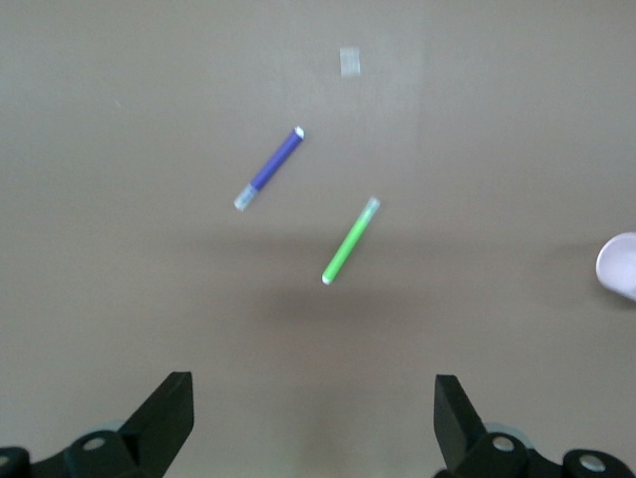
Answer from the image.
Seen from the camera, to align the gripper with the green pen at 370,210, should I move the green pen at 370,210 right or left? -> left
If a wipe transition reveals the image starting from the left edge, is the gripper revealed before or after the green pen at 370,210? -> before
